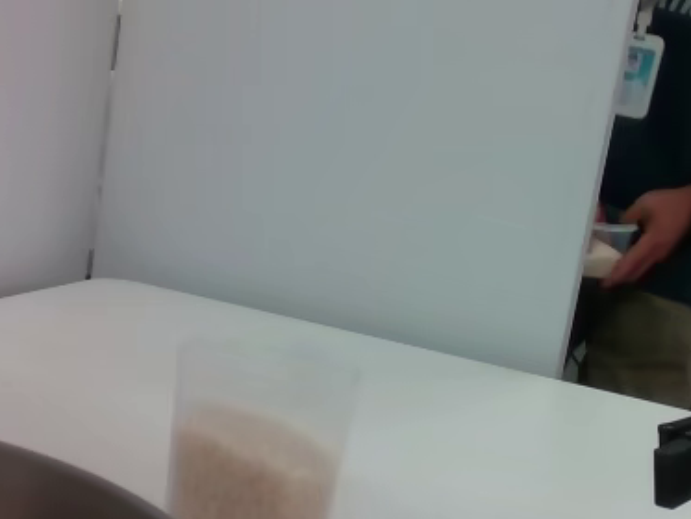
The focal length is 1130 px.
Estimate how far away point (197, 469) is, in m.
0.405
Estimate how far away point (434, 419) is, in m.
0.656
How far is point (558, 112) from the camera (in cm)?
79.7
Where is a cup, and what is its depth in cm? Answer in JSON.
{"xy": [262, 414], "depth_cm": 38.9}
